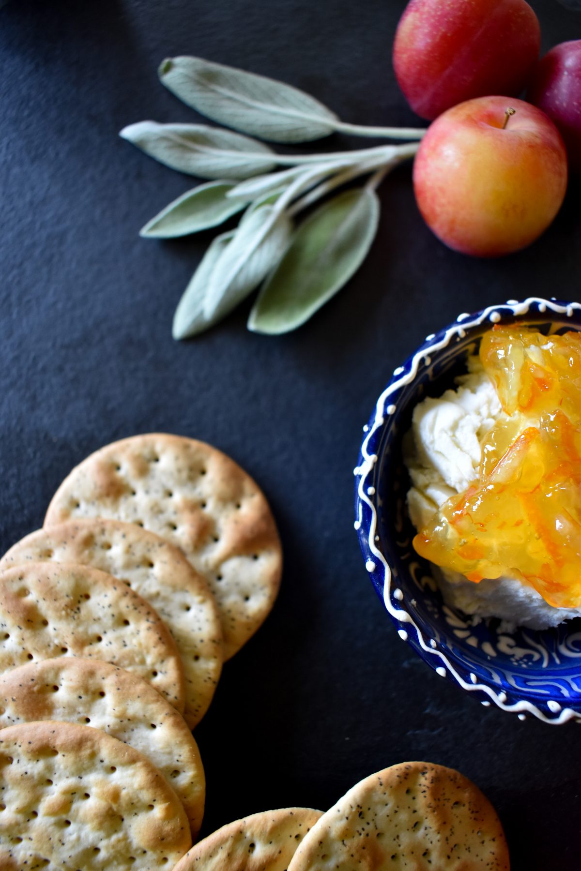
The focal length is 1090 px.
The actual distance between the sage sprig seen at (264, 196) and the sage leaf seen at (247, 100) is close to 28 mm.
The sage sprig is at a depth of 305 mm.
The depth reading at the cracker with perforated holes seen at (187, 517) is 294 mm.
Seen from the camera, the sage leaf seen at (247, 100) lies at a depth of 306 mm.
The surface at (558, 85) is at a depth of 289 mm.
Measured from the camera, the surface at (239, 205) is 304 mm away.
